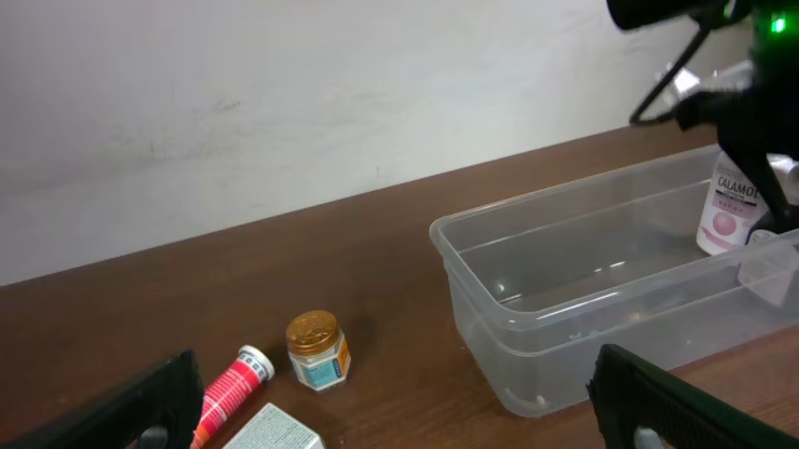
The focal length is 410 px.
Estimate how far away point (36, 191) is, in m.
0.518
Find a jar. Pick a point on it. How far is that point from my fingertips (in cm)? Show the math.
Where the fingertips would meet: pixel (397, 369), depth: about 9.5 cm
Jar: pixel (315, 336), depth: about 29.5 cm
Forward = object depth - fingertip depth = 29.5 - 9.5 = 20.0 cm
Right of the fingertips: about -6.2 cm
Down from the fingertips: about 4.7 cm
Straight-line distance = sqrt(forward^2 + right^2 + down^2) = sqrt(20.0^2 + (-6.2)^2 + 4.7^2) = 21.5 cm
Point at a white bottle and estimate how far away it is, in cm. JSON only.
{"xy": [737, 207], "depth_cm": 34.4}
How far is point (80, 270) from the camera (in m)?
0.561
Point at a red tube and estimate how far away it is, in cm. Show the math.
Position in the image: (251, 369)
Edges: (211, 385), (235, 409)
Apparent span = sqrt((235 - 211)^2 + (409 - 385)^2) = 34 px
Actual span: about 2.5 cm
Depth = focal length * actual span / apparent span = 410 * 2.5 / 34 = 30.1 cm
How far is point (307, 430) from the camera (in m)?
0.254
